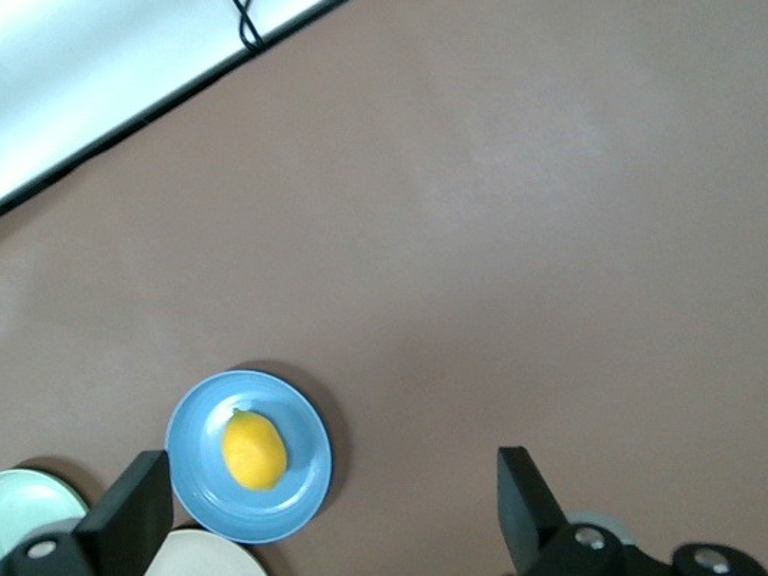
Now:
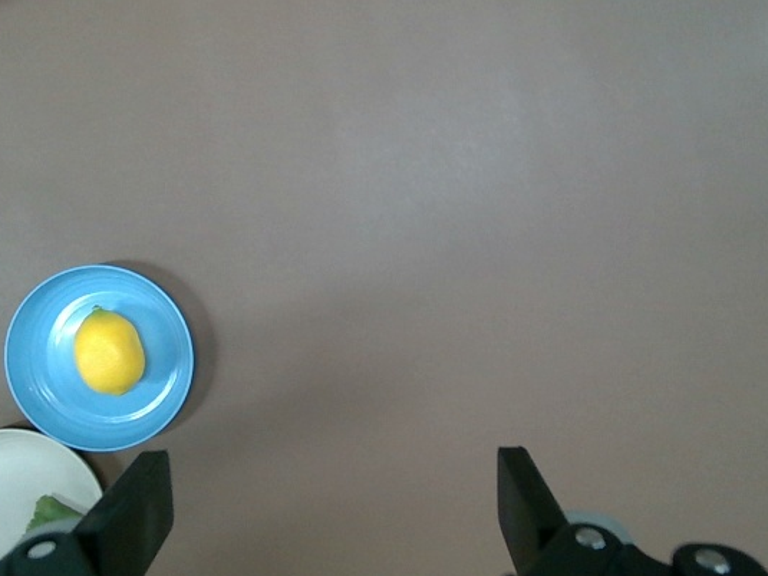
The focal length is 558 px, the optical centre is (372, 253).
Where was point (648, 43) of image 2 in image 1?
[732, 40]
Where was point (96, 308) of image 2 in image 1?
[235, 410]
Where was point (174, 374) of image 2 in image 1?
[314, 460]
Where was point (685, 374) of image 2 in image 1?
out of view
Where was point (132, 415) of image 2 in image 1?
[284, 505]
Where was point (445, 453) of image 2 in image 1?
[598, 506]
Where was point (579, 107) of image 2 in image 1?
[668, 124]
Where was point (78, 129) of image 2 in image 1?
[192, 250]
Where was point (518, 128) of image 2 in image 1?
[606, 160]
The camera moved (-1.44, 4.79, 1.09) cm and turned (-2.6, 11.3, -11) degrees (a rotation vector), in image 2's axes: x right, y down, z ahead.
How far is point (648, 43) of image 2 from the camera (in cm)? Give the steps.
In image 1: (732, 40)
Lens distortion: small
With the camera's turn undone = (732, 40) rotated by (2.6, -11.3, 11) degrees = (628, 91)
Parallax in y = 91 − 43 = 48 px
Pixels from centre = 91 − 253 = -162 px
Depth = (focal length × move down − pixels from centre × move ahead) / parallax = (558 × 4.79 − (-162) × 1.09) / 48 = (2672.82 − (-176.58)) / 48 = 2849.4 / 48 = 59.4 cm
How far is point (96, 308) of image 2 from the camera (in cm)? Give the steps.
In image 1: (235, 410)
Lens distortion: small
With the camera's turn undone = (235, 410) rotated by (2.6, -11.3, 11) degrees = (86, 352)
Parallax in y = 352 − 308 = 44 px
Pixels from centre = 352 − 253 = 99 px
Depth = (focal length × move down − pixels from centre × move ahead) / parallax = (558 × 4.79 − 99 × 1.09) / 44 = (2672.82 − 107.91) / 44 = 2564.91 / 44 = 58.3 cm
